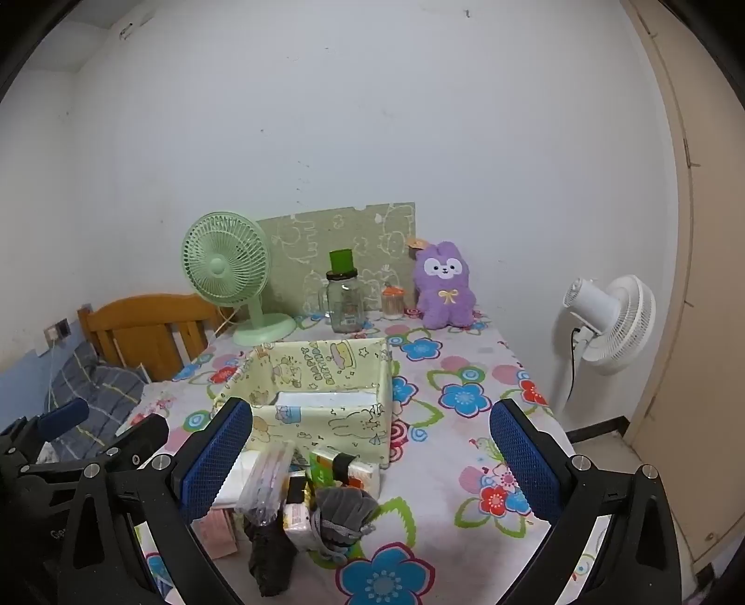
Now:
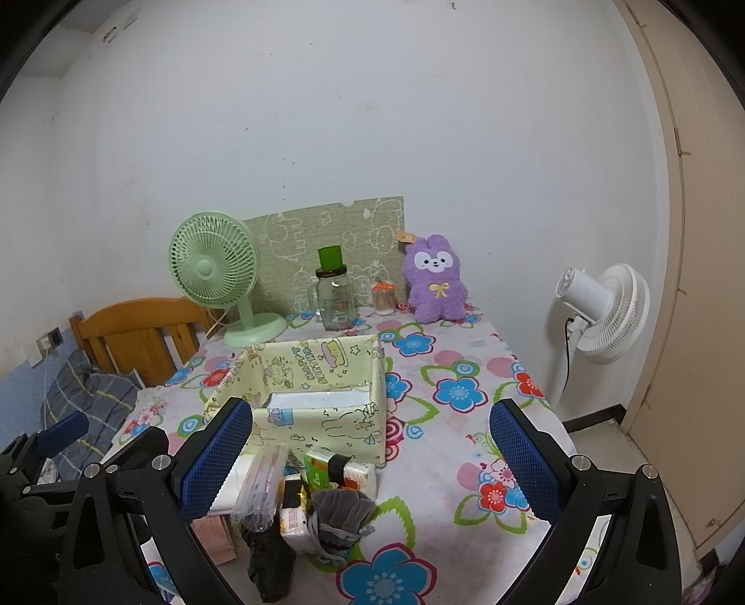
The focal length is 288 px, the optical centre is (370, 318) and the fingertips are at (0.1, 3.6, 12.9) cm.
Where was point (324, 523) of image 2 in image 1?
[326, 520]
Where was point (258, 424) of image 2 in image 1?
[266, 420]
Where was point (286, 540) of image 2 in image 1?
[288, 535]
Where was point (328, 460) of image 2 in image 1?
[333, 458]
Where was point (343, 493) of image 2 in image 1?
[346, 491]
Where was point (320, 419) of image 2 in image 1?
[327, 418]
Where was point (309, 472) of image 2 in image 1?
[314, 469]
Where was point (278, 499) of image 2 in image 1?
[282, 494]
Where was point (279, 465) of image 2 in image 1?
[285, 461]
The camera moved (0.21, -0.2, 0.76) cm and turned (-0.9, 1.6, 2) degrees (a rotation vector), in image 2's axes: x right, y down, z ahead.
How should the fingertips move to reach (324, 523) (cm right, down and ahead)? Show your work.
Match in image 1: (326, 520)
Lens distortion: too large to triangulate
Depth ≈ 20.3 cm
Right of the camera ≈ -4.0 cm
Down from the camera ≈ 17.9 cm
From the fingertips = (right, down, depth) - fingertips = (-4.0, 17.9, 20.3) - (0.1, 3.6, 12.9) = (-4.1, 14.3, 7.4) cm
Is that point where the fingertips would close? no
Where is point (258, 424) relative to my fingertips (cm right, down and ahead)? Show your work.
Match in image 1: (266, 420)
Lens distortion: too large to triangulate
Depth ≈ 26.9 cm
Right of the camera ≈ -11.6 cm
Down from the camera ≈ 11.0 cm
From the fingertips = (right, down, depth) - fingertips = (-11.6, 11.0, 26.9) - (0.1, 3.6, 12.9) = (-11.7, 7.4, 14.0) cm
Is that point where the fingertips would close? no
